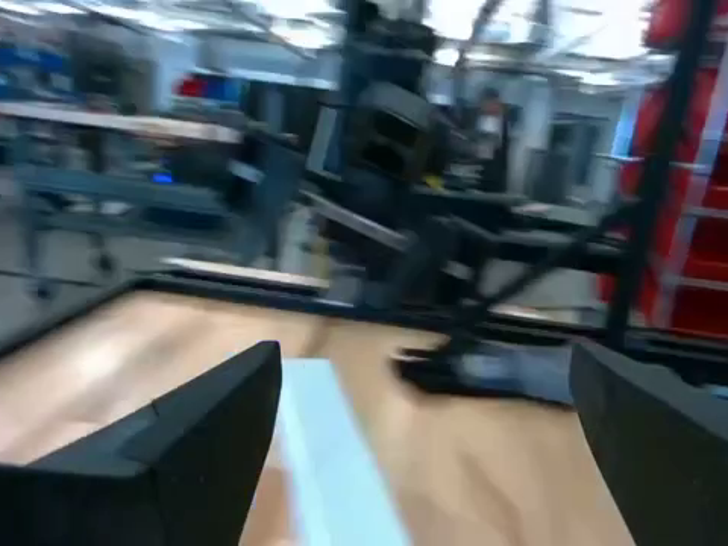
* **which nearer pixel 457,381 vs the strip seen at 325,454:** strip seen at 325,454
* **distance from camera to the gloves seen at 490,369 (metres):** 0.62
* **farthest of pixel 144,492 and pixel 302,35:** pixel 302,35
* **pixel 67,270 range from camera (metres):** 3.04
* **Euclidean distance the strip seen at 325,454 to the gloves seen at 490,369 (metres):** 0.27
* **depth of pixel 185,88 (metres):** 3.60
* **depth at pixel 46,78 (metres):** 3.50
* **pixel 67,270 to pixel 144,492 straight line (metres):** 3.47
